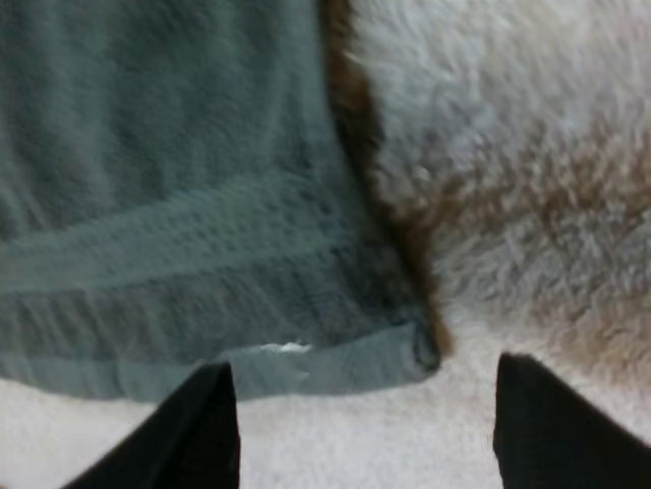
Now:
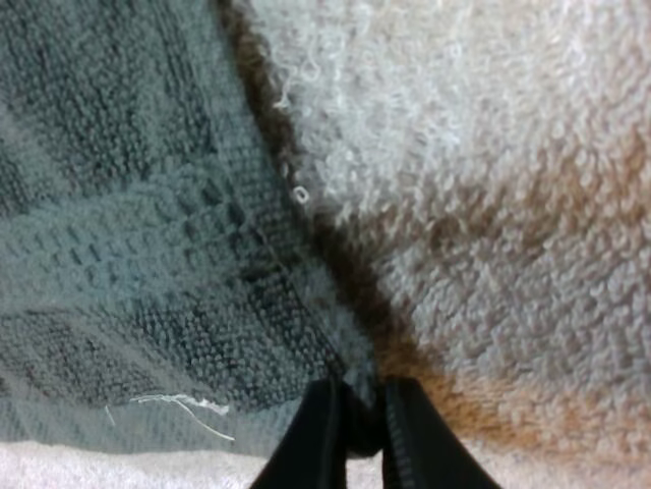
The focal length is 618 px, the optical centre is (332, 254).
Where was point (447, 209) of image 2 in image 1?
[558, 184]
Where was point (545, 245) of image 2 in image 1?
[644, 214]
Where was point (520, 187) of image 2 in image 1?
[624, 164]
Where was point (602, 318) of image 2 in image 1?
out of view
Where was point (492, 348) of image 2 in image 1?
[591, 311]
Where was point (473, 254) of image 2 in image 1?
[579, 224]
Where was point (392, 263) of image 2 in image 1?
[504, 234]
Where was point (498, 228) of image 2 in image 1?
[603, 200]
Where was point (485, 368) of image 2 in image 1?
[584, 329]
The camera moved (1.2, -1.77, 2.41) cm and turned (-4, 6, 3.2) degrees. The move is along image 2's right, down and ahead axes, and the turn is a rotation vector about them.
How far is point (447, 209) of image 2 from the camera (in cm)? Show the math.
Match in image 1: (558, 184)
Lens distortion: small
Corrected for the turn = (558, 184) rotated by (4, -6, -3.2) degrees = (484, 132)
Disparity in y = 132 − 209 = -77 px
Pixels from centre = 132 − 254 = -122 px
Depth = (focal length × move down − pixels from centre × move ahead) ÷ disparity = (618 × (-1.77) − (-122) × 2.41) ÷ (-77) = (-1093.86 − (-294.02)) ÷ (-77) = -799.84 ÷ (-77) = 10.4 cm
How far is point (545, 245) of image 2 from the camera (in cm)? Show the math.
Match in image 1: (644, 214)
Lens distortion: small
Corrected for the turn = (644, 214) rotated by (4, -6, -3.2) degrees = (565, 158)
Disparity in y = 158 − 245 = -87 px
Pixels from centre = 158 − 254 = -96 px
Depth = (focal length × move down − pixels from centre × move ahead) ÷ disparity = (618 × (-1.77) − (-96) × 2.41) ÷ (-87) = (-1093.86 − (-231.36)) ÷ (-87) = -862.5 ÷ (-87) = 9.9 cm
